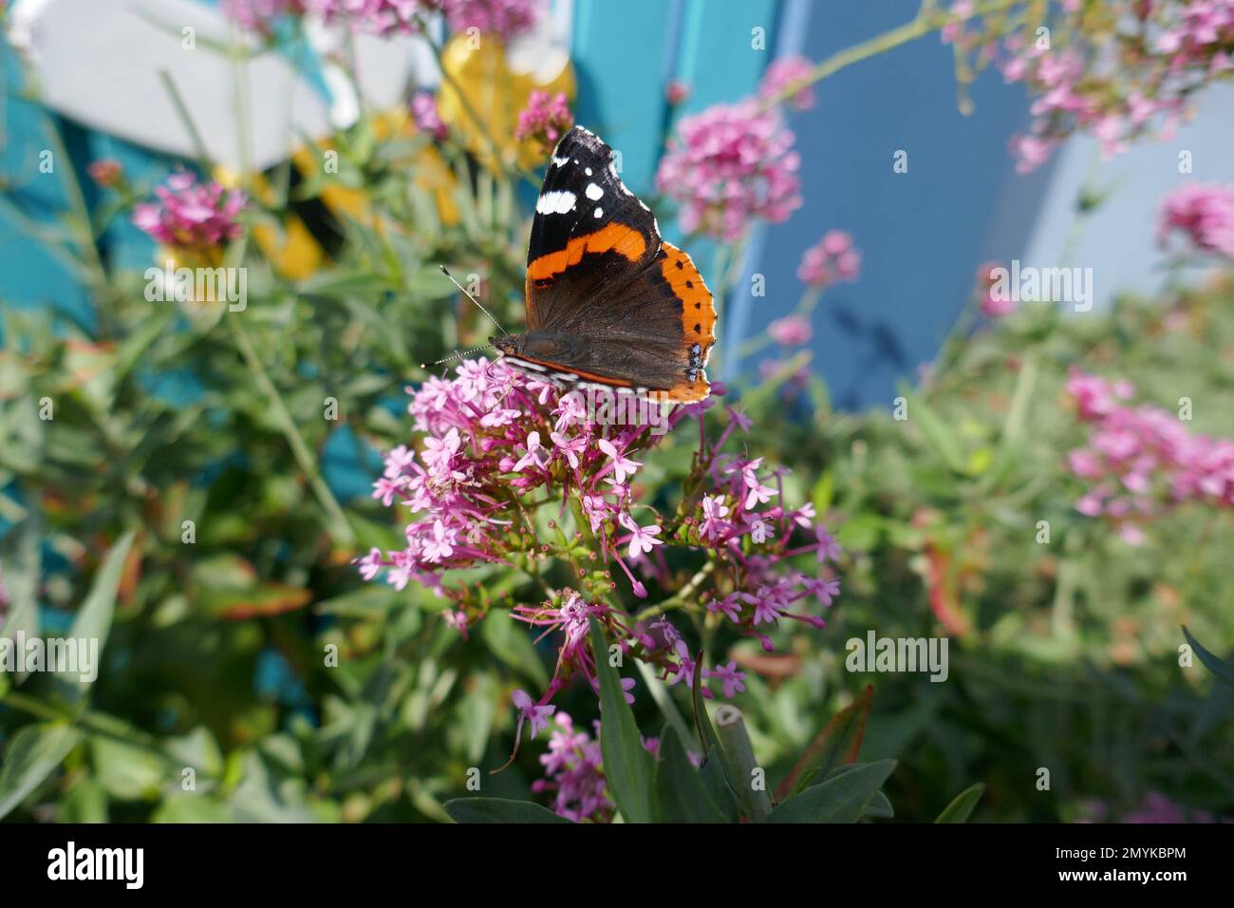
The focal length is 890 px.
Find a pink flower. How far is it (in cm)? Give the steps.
Position in the image: (588, 475)
Opposite edges: (385, 467), (807, 578)
Size in the image = √((807 - 385)² + (578 - 467)²) = 436 px
Actual size ≈ 5.3 cm
Distance = focal length × actual size / size in the image = 890 × 5.3 / 436 = 10.8 cm
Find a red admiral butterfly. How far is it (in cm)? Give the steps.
Position in the image: (609, 287)
Opposite edges: (555, 148), (654, 398)
Size in the image = √((654 - 555)² + (398 - 148)²) = 269 px
Actual size ≈ 3.9 cm
Distance = focal length × actual size / size in the image = 890 × 3.9 / 269 = 12.9 cm
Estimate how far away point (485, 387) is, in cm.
11.0
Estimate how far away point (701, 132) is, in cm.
18.3
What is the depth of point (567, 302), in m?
0.14
